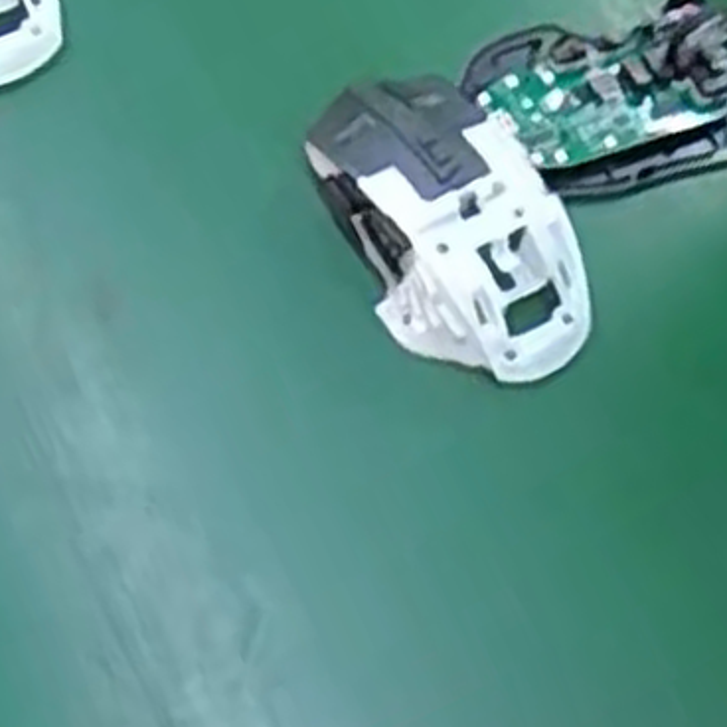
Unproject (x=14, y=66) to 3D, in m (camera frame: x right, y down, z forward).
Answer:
(-0.125, -0.106, 0.489)

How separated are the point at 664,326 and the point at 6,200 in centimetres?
22.5

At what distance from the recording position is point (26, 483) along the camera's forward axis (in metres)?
0.425

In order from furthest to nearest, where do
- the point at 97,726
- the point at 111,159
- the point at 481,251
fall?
the point at 111,159, the point at 481,251, the point at 97,726

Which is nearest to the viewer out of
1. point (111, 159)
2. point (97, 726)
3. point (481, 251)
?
point (97, 726)

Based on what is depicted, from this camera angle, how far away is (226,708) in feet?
1.305

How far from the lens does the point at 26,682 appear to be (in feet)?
1.300

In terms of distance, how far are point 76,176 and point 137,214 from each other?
0.089ft

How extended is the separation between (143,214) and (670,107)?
0.625ft

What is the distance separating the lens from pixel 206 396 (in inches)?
17.37

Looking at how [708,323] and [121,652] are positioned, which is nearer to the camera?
[121,652]

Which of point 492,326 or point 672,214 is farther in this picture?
point 672,214

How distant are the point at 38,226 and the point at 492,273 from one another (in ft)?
0.505

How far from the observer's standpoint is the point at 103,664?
399mm

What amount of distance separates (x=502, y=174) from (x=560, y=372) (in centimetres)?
6.6

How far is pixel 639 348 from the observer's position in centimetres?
45.5

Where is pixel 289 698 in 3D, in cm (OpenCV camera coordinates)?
(-2.1, 9.5, 40.2)

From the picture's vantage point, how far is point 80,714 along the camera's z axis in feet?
1.293

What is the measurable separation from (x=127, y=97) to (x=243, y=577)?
0.617 feet

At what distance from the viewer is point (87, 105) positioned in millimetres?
494

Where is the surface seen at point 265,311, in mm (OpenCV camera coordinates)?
(-32, -17, 458)

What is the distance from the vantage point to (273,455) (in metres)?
0.433

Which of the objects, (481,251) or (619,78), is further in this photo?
(619,78)
